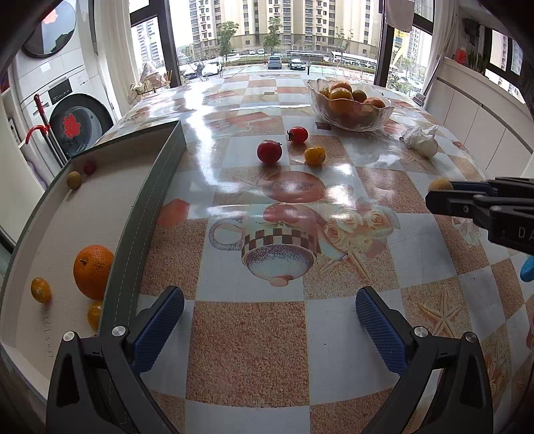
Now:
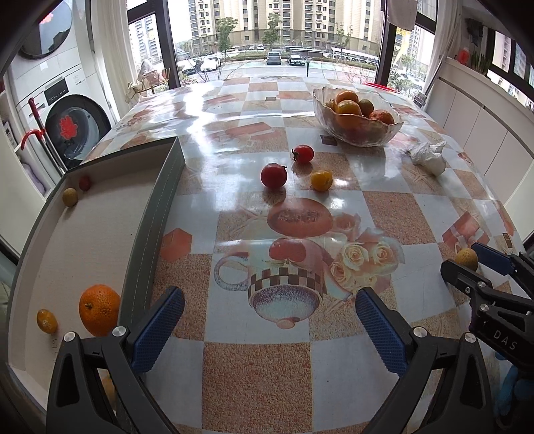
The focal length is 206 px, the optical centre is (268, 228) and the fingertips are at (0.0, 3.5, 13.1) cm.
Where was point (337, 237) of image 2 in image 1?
[330, 203]
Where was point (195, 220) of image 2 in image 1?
[193, 191]
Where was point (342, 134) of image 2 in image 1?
[336, 119]
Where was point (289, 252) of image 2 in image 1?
[283, 215]
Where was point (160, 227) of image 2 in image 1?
[159, 200]
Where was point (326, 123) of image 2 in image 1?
[320, 110]
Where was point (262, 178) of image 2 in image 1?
[258, 153]
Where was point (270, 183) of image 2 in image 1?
[265, 157]
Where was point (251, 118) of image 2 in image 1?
[250, 108]
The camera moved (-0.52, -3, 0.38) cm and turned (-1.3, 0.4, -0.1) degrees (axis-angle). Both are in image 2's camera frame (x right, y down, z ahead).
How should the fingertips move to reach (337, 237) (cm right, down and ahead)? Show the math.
Same point in image 1: (330, 203)
Lens distortion: small
Corrected for the turn = (330, 203) rotated by (1.3, -0.4, 0.1) degrees = (329, 198)
Shift in y = 198 - 237 = -39 px
Pixels from centre = 198 - 228 = -30 px
Depth = (focal length * move down - pixels from centre * move ahead) / shift = (206 * (-3) - (-30) * 0.38) / (-39) = (-618 - (-11.4)) / (-39) = -606.6 / (-39) = 15.6 cm
Right of the camera ≈ 5.4 cm
Down from the camera ≈ 0.7 cm
Offset = (right, down, depth) - fingertips = (5.4, 0.7, 15.6) - (0.0, 3.5, 13.1) = (5.4, -2.8, 2.5) cm
If I closed now, would that point be between the fingertips? no
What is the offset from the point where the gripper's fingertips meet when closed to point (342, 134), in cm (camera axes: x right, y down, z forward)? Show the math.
Same point in image 1: (336, 119)
Lens distortion: too large to triangulate
Depth ≈ 21.8 cm
Right of the camera ≈ 8.9 cm
Down from the camera ≈ -11.3 cm
Offset = (right, down, depth) - fingertips = (8.9, -11.3, 21.8) - (0.0, 3.5, 13.1) = (8.9, -14.8, 8.7) cm
If I closed now, would that point be between the fingertips? no
